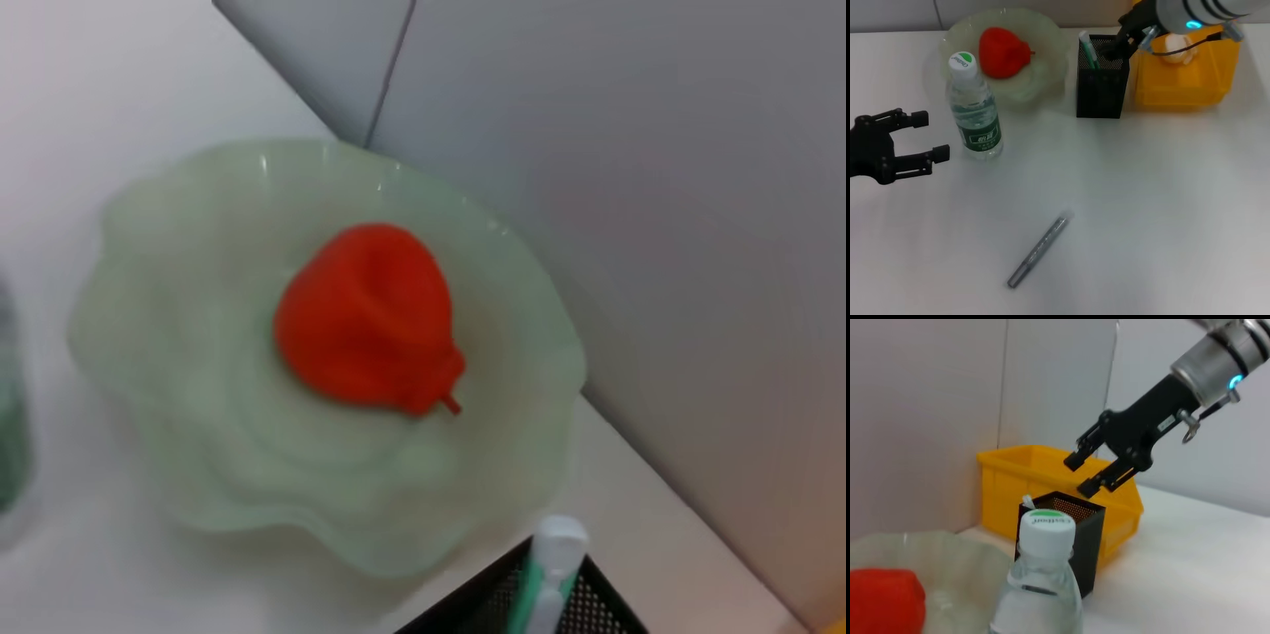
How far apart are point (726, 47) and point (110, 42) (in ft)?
1.14

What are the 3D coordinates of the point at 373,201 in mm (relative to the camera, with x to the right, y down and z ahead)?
(-30, -60, 410)

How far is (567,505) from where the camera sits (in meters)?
0.39

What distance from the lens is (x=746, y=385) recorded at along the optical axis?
376 mm

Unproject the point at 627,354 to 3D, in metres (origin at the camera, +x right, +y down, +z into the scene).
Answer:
(0.102, 0.019, 0.419)

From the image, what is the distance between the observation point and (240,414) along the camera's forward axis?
355 mm

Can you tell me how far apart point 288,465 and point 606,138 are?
0.21 metres

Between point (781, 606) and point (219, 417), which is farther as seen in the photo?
point (781, 606)

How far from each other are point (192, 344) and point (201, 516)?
0.08 metres

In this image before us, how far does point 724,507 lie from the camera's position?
411 mm

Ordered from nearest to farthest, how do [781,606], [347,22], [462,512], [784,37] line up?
[784,37] → [462,512] → [781,606] → [347,22]

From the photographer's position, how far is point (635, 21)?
34.8 centimetres

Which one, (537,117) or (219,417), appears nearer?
(219,417)

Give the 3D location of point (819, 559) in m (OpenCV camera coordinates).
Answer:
(0.182, 0.114, 0.381)

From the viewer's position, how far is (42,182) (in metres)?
0.40

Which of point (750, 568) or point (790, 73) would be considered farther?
point (750, 568)

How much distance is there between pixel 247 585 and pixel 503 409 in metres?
0.14

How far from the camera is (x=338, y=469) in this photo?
0.35 m

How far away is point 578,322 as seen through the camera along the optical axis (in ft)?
1.42

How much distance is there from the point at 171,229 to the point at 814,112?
0.27 metres

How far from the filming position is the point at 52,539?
0.30m

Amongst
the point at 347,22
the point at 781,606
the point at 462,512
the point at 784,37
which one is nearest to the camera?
the point at 784,37

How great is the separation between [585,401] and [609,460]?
35 mm
